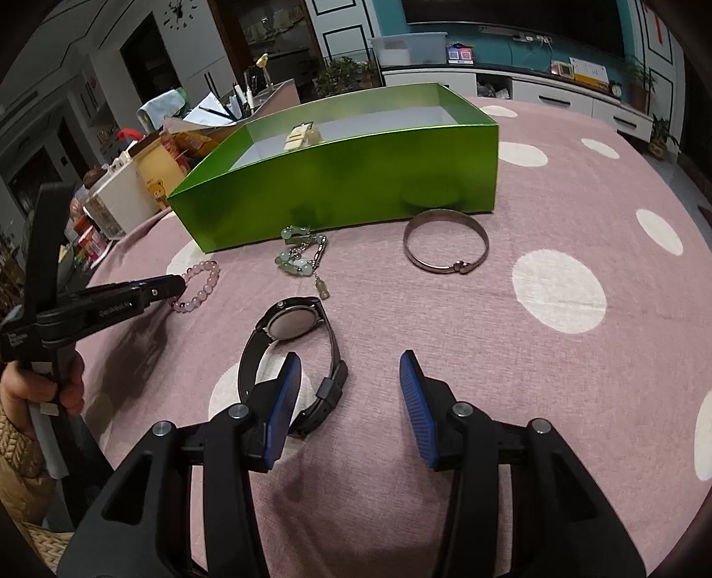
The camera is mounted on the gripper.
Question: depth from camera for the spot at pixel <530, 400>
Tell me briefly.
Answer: Close to 10.5 centimeters.

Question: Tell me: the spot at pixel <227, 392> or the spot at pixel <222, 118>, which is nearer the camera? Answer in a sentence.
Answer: The spot at pixel <227, 392> sits closer.

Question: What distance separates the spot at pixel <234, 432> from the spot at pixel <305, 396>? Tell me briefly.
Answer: Around 7.3 centimeters.

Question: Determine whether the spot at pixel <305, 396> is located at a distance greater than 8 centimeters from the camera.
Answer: Yes.

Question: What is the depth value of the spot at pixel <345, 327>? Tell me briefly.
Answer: 15.9 centimeters or so.

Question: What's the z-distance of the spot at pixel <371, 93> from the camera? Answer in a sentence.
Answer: That's 28.5 centimeters.

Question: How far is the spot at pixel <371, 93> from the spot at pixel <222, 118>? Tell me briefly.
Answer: Around 31.8 centimeters.

